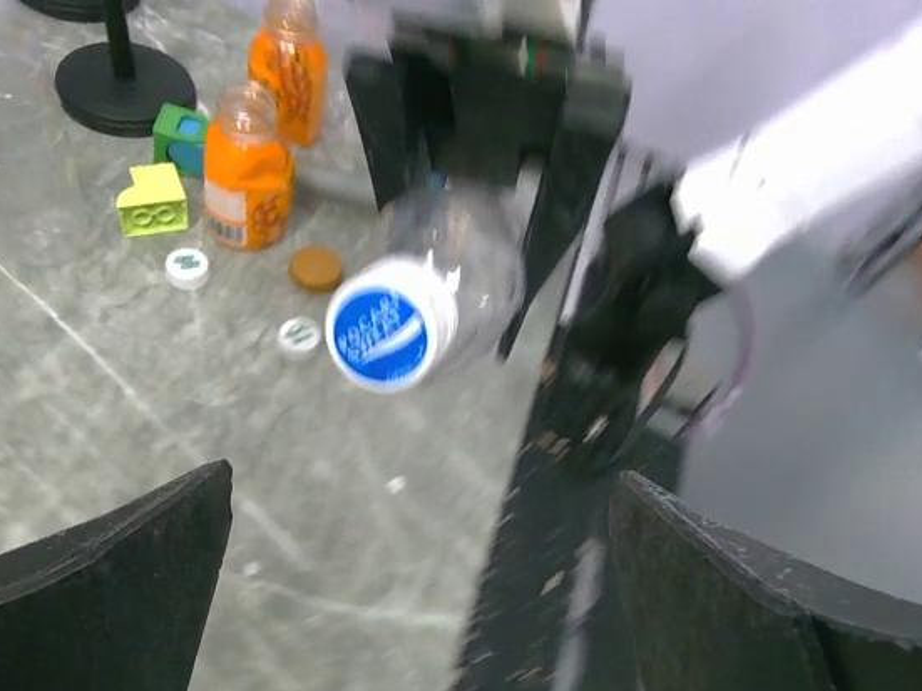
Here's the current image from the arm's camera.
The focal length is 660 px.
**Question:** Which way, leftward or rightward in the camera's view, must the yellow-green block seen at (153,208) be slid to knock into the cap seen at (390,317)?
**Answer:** Rightward

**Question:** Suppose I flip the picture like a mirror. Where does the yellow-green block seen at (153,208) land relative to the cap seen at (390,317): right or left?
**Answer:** Right

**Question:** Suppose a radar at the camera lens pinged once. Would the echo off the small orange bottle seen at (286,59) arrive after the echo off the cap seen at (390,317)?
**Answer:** Yes

